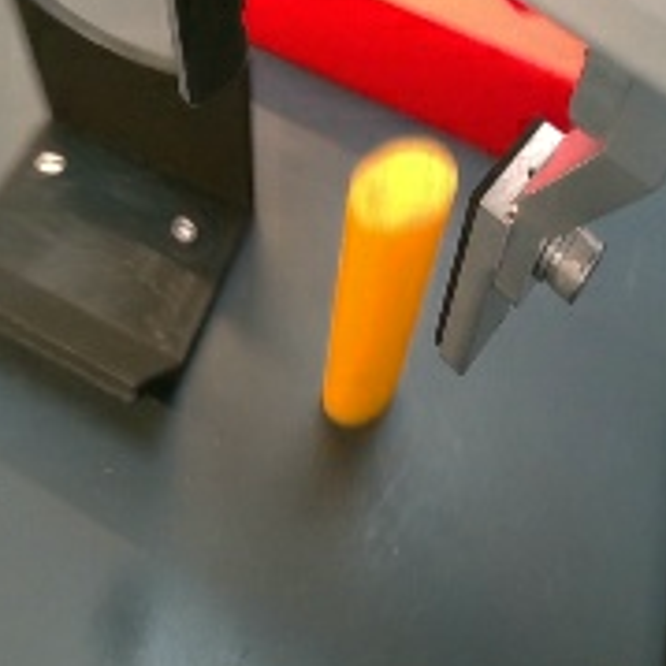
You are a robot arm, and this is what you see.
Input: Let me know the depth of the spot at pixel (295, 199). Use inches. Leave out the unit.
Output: 11.6
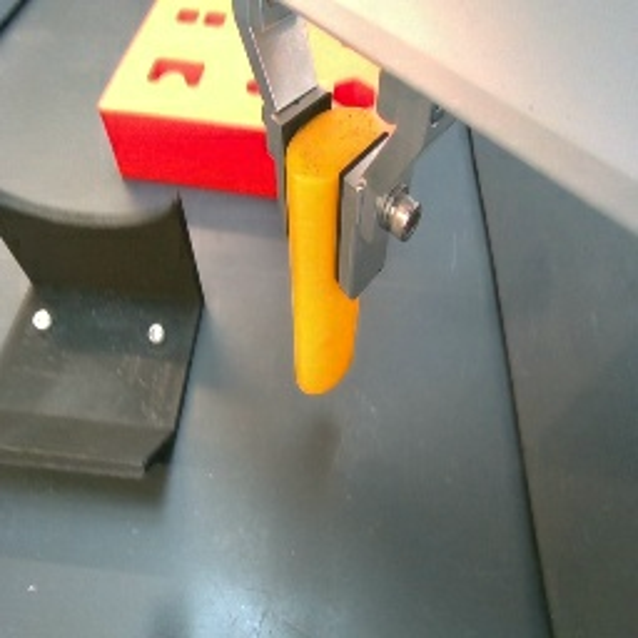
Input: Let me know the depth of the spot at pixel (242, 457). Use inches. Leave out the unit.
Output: 9.0
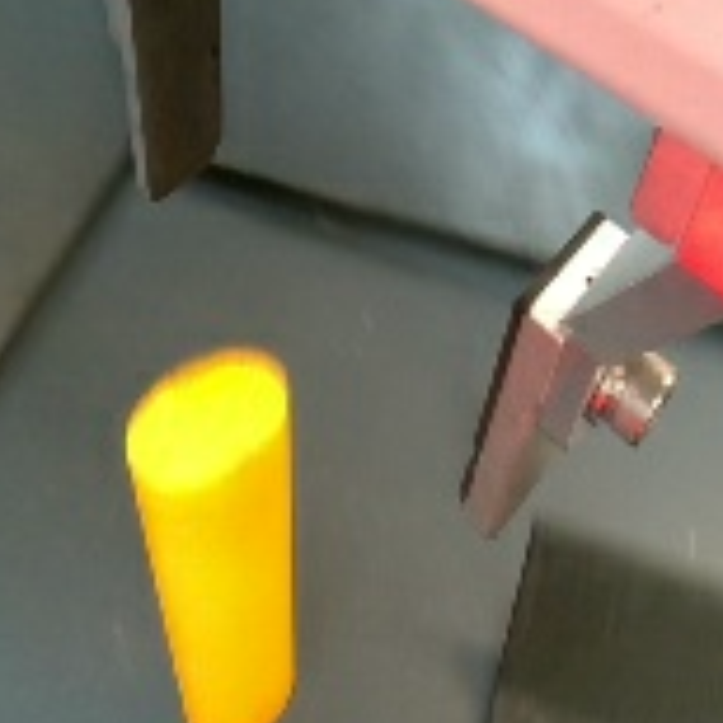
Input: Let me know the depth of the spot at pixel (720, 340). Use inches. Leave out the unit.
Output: 12.4
